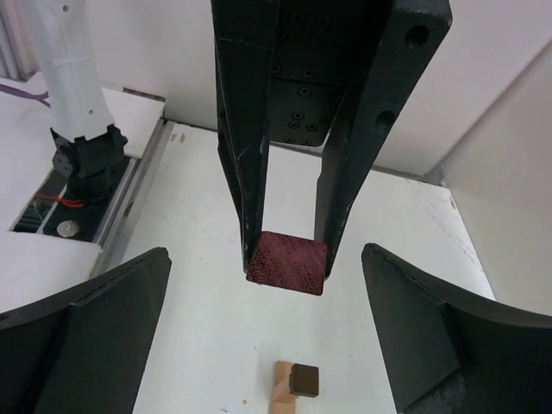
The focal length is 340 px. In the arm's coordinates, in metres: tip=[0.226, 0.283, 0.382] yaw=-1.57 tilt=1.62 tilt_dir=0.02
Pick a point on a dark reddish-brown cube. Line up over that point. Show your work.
Dark reddish-brown cube: at (286, 262)
Spot straight below the gripper: (265, 253)
Gap right in the image ≈ 0.007 m
Gap up in the image ≈ -0.008 m
Image right, in the arm's axes = (cos(yaw), sin(yaw)) = (cos(-1.57), sin(-1.57)) = (0.001, -1.000)
Image up, in the arm's axes = (-sin(yaw), cos(yaw)) = (1.000, 0.001)
Move = gap right × image right + gap up × image up = 0.007 × (0.001, -1.000) + (-0.008) × (1.000, 0.001) = (-0.008, -0.007) m
Goal = tip + move = (0.226, 0.283) + (-0.008, -0.007) = (0.218, 0.276) m
Length of the move = √((-0.008)² + (-0.007)²) = 0.011 m
Lined up to begin with (within 0.02 m)? 0.011 < 0.02, so yes
